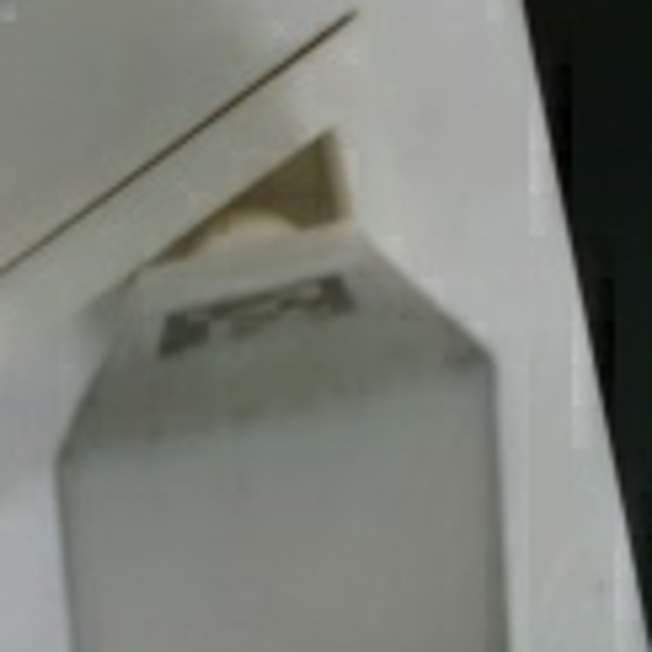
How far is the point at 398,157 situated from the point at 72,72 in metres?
0.046

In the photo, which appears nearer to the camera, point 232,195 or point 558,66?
point 232,195

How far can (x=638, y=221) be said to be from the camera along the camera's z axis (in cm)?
14.8

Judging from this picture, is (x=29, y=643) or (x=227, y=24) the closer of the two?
(x=227, y=24)

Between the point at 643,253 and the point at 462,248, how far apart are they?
0.143 ft

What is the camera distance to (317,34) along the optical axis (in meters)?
0.117

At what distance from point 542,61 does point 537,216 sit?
0.027 m

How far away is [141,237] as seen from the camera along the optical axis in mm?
118

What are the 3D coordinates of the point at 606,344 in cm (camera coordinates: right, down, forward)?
(4.7, 0.2, 15.0)

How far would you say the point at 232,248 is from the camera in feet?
0.389

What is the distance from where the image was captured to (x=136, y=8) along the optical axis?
0.378ft

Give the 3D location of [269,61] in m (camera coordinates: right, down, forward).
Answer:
(-0.008, -0.021, 0.117)

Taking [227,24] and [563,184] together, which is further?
[563,184]

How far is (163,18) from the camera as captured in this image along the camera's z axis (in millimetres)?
116

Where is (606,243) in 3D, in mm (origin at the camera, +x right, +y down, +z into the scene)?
(47, -8, 148)

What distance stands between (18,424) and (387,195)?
0.234 feet

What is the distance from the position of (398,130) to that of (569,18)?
0.041 m

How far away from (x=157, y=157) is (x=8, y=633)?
65 millimetres

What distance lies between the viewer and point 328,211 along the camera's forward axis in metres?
0.122

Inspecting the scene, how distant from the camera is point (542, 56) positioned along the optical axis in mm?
143

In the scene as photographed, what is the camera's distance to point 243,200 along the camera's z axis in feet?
0.401
